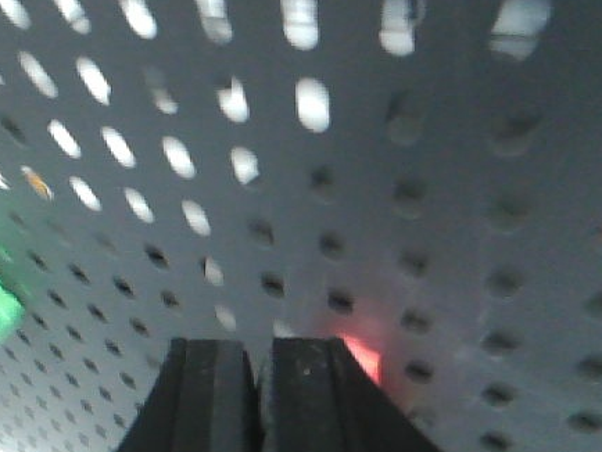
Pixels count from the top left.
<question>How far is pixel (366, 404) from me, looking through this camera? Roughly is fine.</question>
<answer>9 cm</answer>
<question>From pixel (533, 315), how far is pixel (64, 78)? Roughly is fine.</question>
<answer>11 cm</answer>
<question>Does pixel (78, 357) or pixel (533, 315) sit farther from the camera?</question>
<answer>pixel (78, 357)</answer>
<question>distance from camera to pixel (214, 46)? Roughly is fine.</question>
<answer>12 cm</answer>
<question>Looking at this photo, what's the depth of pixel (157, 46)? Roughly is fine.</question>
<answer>13 cm</answer>
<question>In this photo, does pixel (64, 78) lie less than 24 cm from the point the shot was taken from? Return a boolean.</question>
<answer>true</answer>
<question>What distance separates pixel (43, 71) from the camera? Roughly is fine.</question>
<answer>15 cm</answer>
